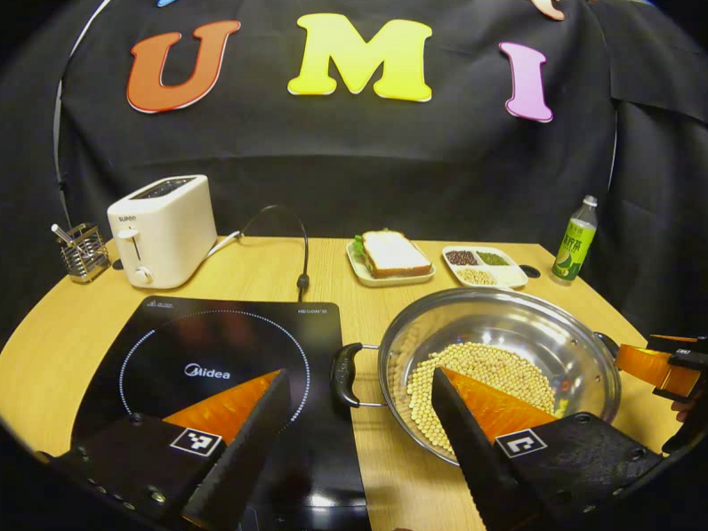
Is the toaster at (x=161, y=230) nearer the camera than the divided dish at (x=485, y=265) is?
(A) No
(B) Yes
B
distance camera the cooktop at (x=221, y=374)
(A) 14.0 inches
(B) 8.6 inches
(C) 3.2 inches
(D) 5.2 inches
B
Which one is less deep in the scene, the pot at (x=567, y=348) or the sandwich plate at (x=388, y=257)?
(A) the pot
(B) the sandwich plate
A
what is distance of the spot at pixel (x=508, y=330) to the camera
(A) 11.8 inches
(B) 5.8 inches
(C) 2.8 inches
A
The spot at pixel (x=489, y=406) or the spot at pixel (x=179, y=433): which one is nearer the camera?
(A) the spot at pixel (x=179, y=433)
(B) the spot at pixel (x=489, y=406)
A
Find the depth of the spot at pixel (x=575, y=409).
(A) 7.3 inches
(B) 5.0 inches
A
